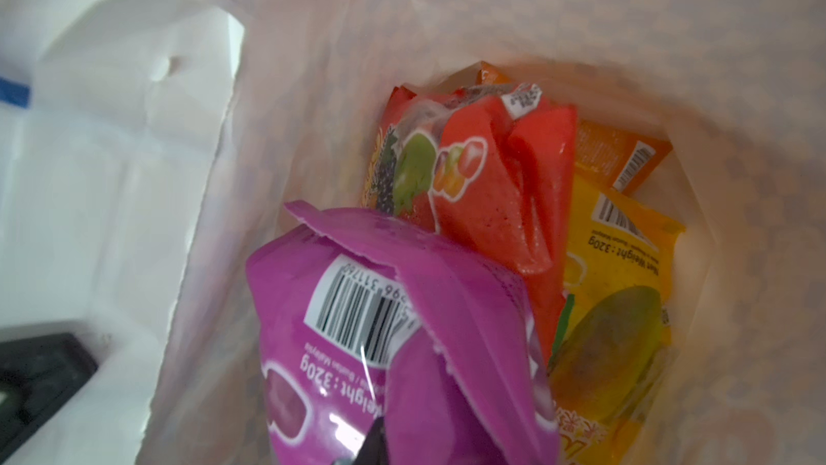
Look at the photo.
Operator: Which is farther from the robot gripper's fingertips: the yellow-orange snack packet @ (620, 155), or the yellow packet @ (607, 365)?
Robot: yellow-orange snack packet
Operator: If the purple packet @ (398, 333) stays put, which way does the yellow-orange snack packet @ (620, 155) go to reach it, right or left?
Robot: left
Operator: Quick one: is the yellow-orange snack packet @ (620, 155) closer to the lens than the purple packet @ (398, 333), or farther?
Robot: farther
